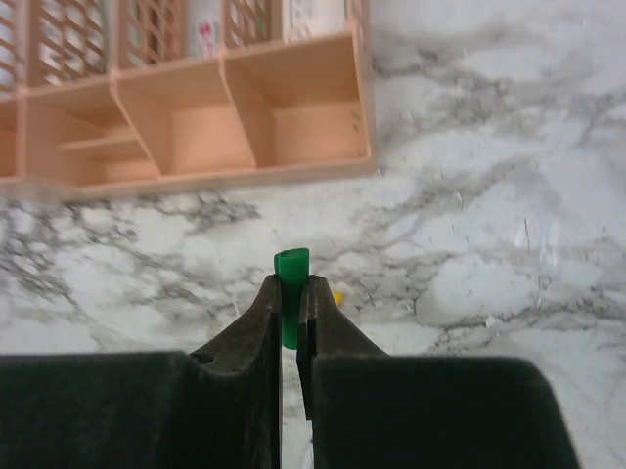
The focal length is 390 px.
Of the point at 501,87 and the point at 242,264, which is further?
the point at 242,264

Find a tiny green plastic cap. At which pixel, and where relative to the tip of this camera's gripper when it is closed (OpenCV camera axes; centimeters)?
(291,264), offset (-0.1, -0.8, -1.2)

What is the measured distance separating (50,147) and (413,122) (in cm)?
27.7

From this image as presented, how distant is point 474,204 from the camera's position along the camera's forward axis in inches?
10.74

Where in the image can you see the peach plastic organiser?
(293, 166)

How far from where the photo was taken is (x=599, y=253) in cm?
25.0

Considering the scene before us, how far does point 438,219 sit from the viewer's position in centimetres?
27.8

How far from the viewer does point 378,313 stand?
0.285 m

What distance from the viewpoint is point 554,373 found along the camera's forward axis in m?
0.252

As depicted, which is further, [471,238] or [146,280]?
[146,280]

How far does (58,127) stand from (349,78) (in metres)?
0.229

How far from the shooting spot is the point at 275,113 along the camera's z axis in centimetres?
31.3

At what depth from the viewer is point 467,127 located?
278mm

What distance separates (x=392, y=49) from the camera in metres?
0.296

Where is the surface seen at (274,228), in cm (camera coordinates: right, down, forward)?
(-3.3, -0.7, 31.1)

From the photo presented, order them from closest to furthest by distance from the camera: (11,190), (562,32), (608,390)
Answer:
(608,390)
(562,32)
(11,190)

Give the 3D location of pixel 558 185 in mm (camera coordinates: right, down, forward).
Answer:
(166, -35, 260)

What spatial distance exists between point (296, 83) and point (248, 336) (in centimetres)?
22.5

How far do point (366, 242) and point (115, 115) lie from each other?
8.94 inches
